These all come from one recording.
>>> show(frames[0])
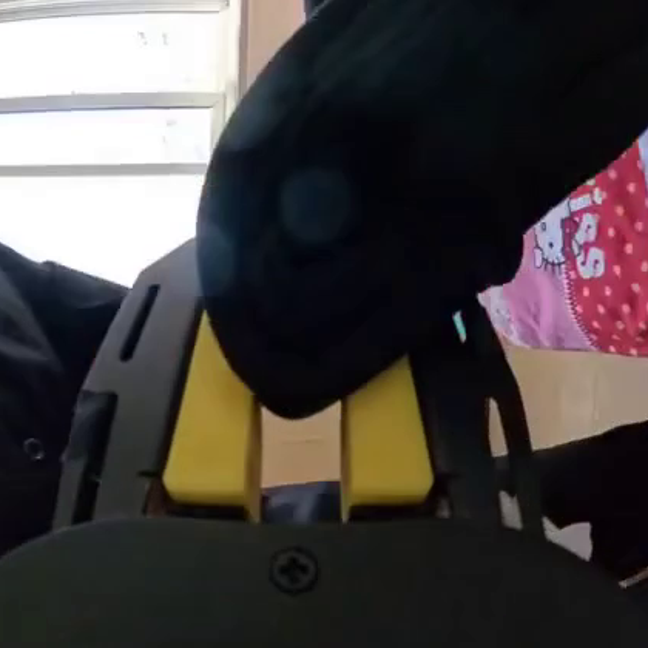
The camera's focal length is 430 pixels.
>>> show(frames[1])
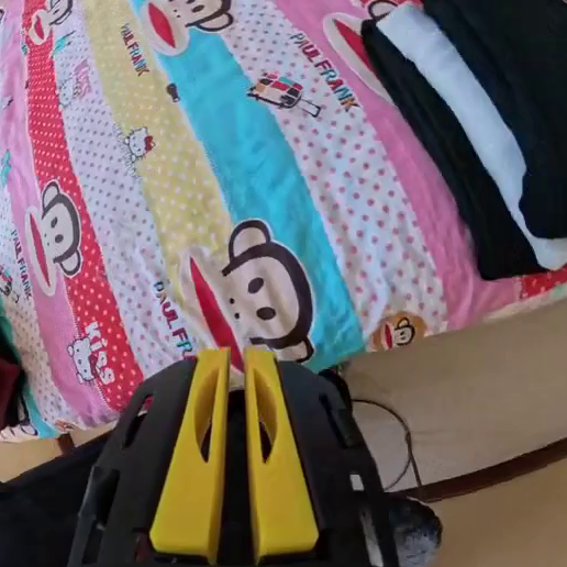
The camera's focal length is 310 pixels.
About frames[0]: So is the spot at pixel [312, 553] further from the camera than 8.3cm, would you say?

no

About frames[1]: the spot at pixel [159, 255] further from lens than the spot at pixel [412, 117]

yes

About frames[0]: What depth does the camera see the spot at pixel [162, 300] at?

Close to 8.9cm.

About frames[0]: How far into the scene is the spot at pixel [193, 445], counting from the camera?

Maybe 7.0cm.

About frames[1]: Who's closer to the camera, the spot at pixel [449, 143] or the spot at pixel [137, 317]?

Closer: the spot at pixel [449, 143]

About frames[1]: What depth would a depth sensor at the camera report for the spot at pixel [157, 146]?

Depth: 42.7cm.

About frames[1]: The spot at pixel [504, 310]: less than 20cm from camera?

no

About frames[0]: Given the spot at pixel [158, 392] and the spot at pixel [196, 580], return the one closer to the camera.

Going with the spot at pixel [196, 580].

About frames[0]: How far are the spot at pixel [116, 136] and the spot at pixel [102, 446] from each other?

~183.7cm

